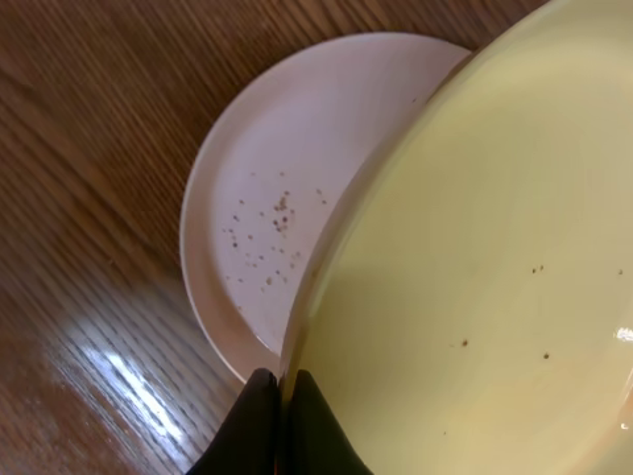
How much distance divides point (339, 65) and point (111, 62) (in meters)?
0.117

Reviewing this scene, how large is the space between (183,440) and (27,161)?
175 mm

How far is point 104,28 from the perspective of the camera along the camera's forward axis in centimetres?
21.1

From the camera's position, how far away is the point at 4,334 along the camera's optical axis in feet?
0.731

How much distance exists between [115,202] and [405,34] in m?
0.169

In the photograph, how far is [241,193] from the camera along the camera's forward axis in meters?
0.217

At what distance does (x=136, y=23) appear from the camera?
21.2cm

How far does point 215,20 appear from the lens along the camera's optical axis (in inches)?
8.43

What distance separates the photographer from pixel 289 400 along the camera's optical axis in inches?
3.20

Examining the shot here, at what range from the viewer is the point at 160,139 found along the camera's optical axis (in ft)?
0.714

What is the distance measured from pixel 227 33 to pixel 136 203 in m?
0.100

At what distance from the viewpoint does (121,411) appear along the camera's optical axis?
230 millimetres

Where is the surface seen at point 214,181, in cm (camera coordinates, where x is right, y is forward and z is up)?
(-5.2, 21.3, 2.8)

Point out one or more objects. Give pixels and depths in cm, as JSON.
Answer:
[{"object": "white plate", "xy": [268, 226], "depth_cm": 22.1}]

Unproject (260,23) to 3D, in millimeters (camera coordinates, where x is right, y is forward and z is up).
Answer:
(-29, 216, 109)
